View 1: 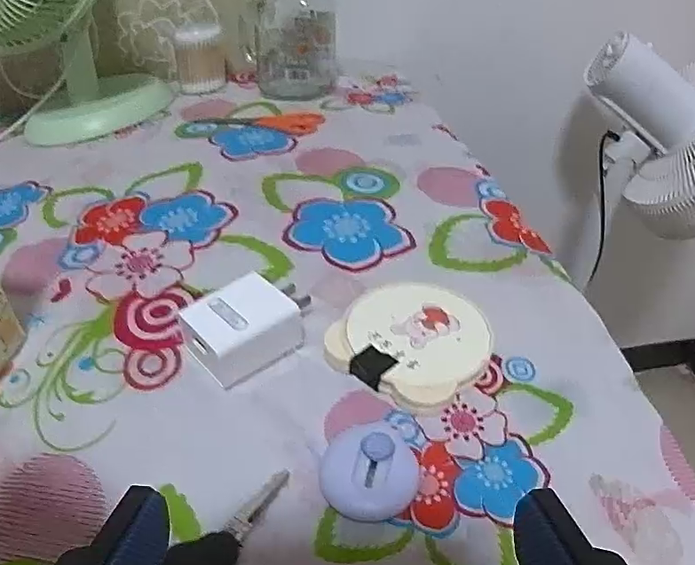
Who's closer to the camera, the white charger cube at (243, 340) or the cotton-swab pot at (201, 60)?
The white charger cube is closest.

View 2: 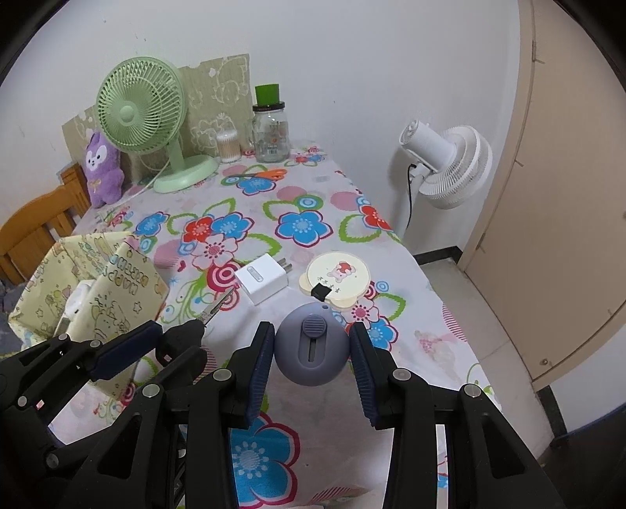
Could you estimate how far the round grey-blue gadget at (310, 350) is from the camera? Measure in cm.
The camera is 11.2 cm from the round grey-blue gadget at (310, 350).

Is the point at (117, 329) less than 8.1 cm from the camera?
No.

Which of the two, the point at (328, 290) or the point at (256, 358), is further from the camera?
It would be the point at (328, 290).

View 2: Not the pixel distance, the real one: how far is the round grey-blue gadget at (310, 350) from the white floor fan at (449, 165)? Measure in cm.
Roughly 67.1 cm in a straight line.

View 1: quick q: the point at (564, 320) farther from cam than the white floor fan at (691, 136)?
No.

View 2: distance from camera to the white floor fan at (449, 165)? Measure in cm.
I'd estimate 55.0 cm.

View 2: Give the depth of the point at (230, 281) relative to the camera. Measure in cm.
It's roughly 27.5 cm from the lens.

